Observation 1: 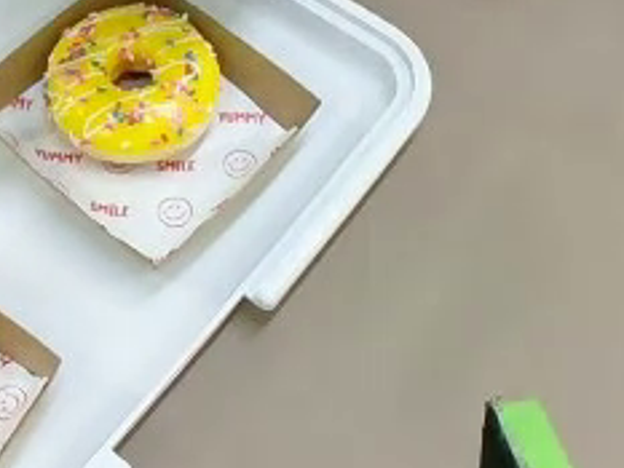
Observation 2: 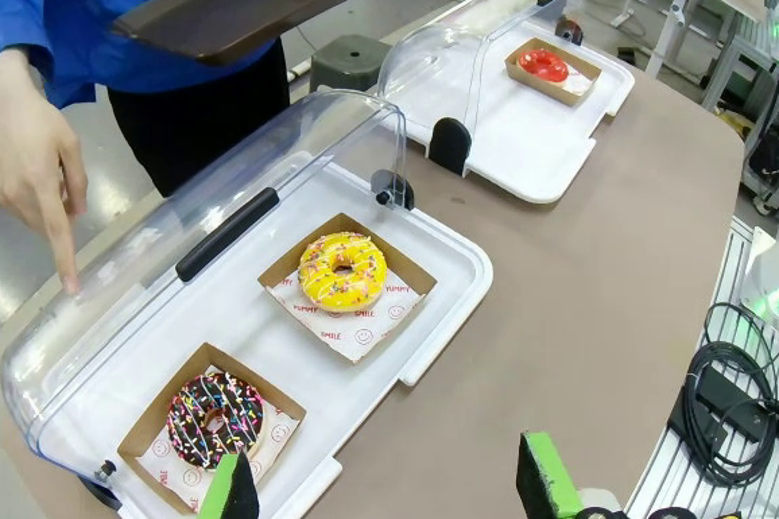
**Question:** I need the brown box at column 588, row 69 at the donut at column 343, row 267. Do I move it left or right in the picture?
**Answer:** left

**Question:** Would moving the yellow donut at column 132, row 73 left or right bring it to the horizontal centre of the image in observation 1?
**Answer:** right

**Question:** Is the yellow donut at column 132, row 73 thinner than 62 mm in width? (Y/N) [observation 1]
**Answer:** N

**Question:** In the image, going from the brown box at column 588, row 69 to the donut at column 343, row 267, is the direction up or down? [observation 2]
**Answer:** down

